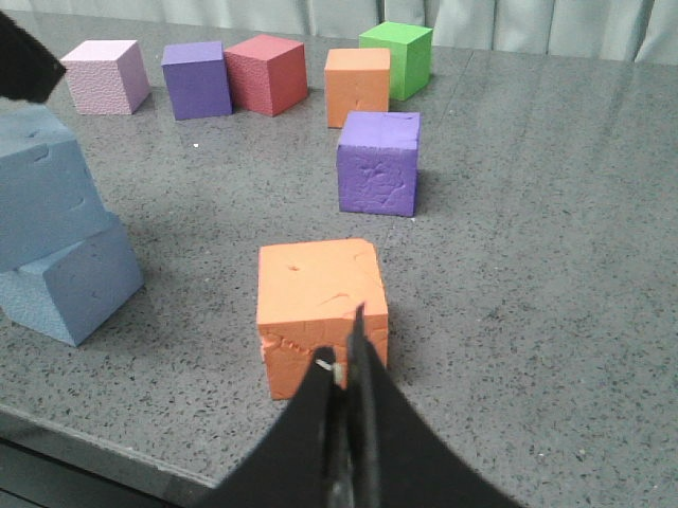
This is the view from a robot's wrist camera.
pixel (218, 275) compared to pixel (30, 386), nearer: pixel (30, 386)
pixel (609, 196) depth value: 0.423 m
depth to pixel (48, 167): 0.271 m
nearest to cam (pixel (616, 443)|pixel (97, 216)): pixel (616, 443)
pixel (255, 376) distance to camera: 0.295 m
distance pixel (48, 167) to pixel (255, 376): 0.156 m
